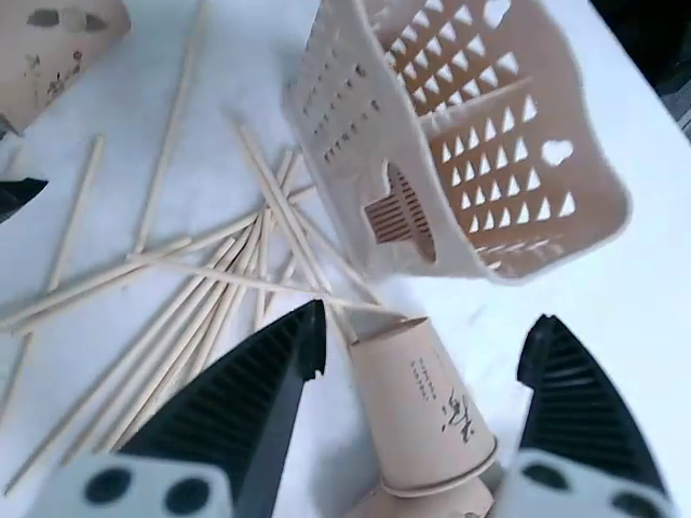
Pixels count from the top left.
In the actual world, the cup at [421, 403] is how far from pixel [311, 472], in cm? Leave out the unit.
10.3
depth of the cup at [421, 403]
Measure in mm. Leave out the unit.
255
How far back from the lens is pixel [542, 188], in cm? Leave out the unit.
23.4
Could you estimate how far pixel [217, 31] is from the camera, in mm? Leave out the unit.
316
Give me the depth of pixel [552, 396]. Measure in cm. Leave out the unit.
9.5
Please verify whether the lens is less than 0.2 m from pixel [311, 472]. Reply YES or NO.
NO.
